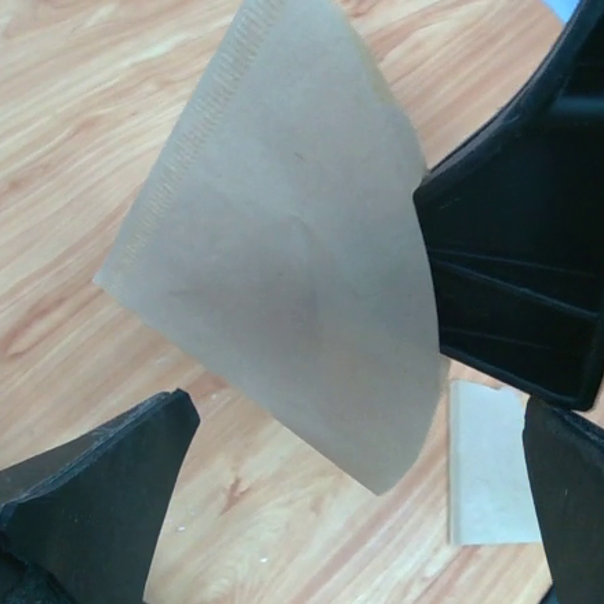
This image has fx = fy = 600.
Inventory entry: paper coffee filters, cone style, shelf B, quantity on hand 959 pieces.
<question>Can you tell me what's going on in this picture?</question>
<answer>A cone-shaped paper filter is seen close up above a wood-grain surface, with a black object beside it, a pale rectangular item below, and dark gripper fingers at the lower edges.</answer>
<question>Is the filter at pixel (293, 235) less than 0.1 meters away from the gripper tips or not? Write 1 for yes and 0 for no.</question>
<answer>1</answer>
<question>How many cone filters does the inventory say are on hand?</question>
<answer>959 pieces</answer>
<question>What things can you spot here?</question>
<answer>Paper filter, black object, pale rectangular item, gripper fingers, wood-grain surface</answer>
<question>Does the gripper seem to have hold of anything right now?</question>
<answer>Nothing clearly; its jaws look open</answer>
